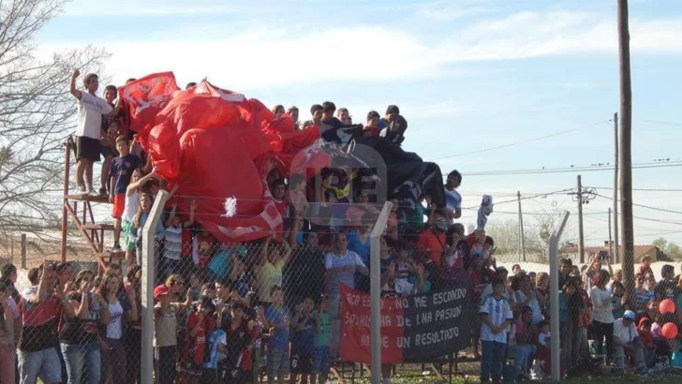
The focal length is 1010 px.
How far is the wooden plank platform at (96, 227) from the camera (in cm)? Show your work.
Edge pixels: (82, 226), (113, 227)
Real size ≈ 39.2 cm
Apparent size = √((113 − 82)² + (227 − 226)²) = 31 px
Distance from the camera = focal length × real size / apparent size = 1010 × 39.2 / 31 = 1277.2 cm
